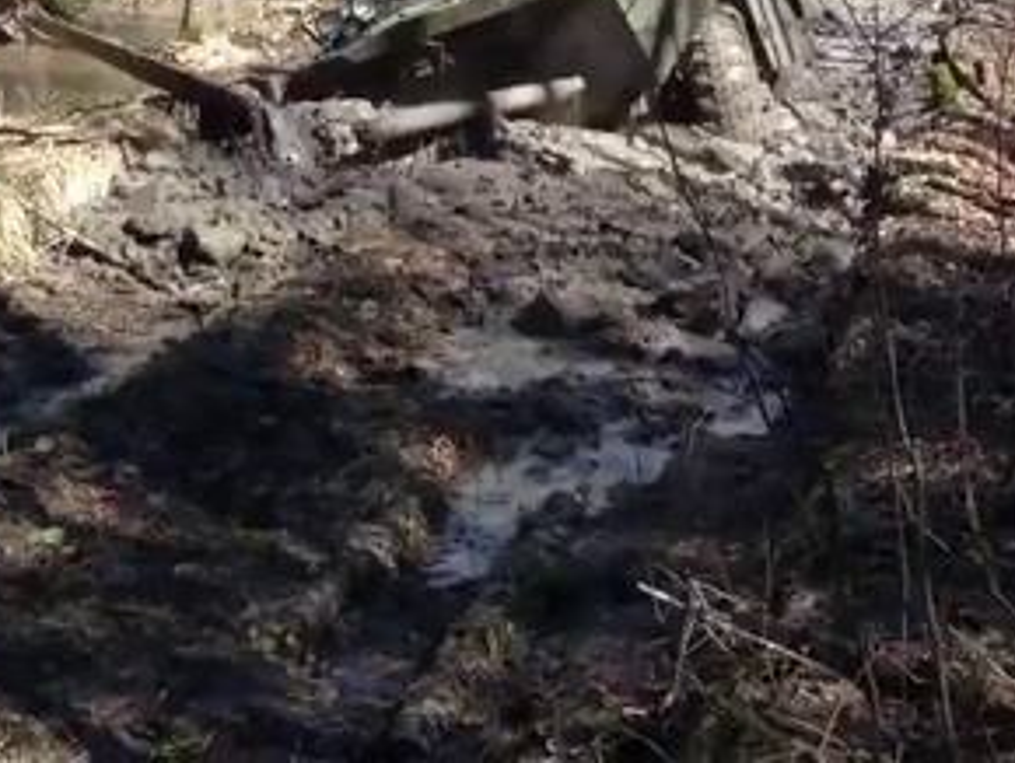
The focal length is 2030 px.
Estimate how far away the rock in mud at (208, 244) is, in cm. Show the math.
Edges: (177, 242), (247, 248)
True size ≈ 36.0 cm
Apparent size = √((247 - 177)² + (248 - 242)²) = 70 px
Depth = focal length · true size / apparent size = 2030 · 36.0 / 70 = 1044.0 cm
